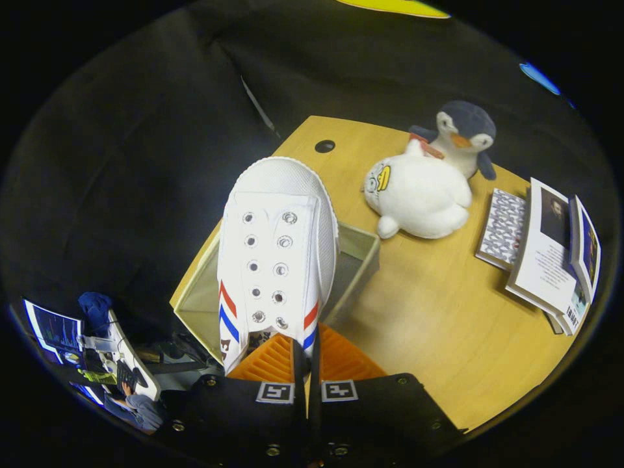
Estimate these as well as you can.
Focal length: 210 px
Is the surface at (184, 308) or is the surface at (254, 120) the farther one from the camera?
A: the surface at (254, 120)
B: the surface at (184, 308)
=> A
Please determine how far apart the surface at (223, 383) and the surface at (416, 264) are.
A: 35.7 cm
B: 60.8 cm
=> A
the depth at the surface at (307, 251)?
A: 21.3 cm
B: 11.6 cm
=> B
What is the distance between the camera and the surface at (416, 264)?
A: 18.7 cm
B: 113.4 cm
C: 34.1 cm
D: 62.2 cm
=> C
